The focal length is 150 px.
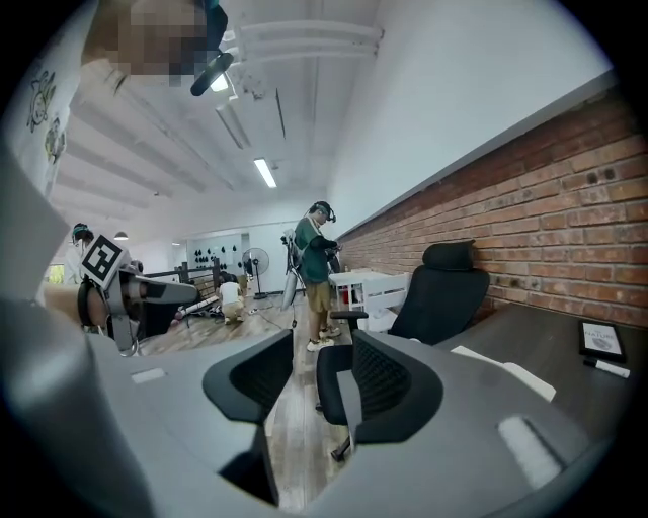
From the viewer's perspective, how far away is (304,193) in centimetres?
436.9

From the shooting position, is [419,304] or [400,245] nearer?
[419,304]

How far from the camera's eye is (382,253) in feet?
5.793

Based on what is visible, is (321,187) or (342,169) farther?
(321,187)

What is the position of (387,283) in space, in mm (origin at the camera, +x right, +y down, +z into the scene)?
(459, 196, 1038)

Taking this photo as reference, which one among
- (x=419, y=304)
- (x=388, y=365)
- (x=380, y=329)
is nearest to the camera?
(x=388, y=365)

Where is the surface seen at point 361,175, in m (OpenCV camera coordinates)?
(0.473, -0.987, 1.708)

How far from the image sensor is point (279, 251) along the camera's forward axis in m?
4.292

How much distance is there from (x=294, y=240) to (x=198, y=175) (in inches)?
146.24

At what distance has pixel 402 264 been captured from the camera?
135.4 centimetres

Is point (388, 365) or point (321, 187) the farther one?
point (321, 187)

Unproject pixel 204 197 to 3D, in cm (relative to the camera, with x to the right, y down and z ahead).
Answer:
(-372.5, -183.8, 390.9)

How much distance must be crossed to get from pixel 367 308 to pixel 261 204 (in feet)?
13.947

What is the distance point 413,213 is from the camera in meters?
1.111

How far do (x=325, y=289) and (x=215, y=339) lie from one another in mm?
1895

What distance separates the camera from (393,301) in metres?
1.053

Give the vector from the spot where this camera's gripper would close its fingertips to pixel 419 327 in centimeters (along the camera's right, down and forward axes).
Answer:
(52.1, 32.5, 58.7)

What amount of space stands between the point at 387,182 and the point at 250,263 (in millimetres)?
4154

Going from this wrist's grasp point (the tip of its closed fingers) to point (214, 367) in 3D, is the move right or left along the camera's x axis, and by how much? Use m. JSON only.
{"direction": "left", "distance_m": 0.037}

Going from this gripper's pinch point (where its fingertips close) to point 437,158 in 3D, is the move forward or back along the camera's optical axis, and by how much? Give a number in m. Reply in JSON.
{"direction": "forward", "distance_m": 0.510}

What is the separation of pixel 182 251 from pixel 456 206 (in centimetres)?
669.9

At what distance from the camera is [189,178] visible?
9.651 ft

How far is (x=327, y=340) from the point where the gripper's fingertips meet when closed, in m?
1.782

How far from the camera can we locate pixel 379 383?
0.064 m

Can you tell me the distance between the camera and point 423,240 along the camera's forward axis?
3.369 feet

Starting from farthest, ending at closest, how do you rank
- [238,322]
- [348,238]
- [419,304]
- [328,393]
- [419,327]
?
[348,238] → [238,322] → [419,304] → [419,327] → [328,393]

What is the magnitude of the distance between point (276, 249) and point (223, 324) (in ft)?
8.010
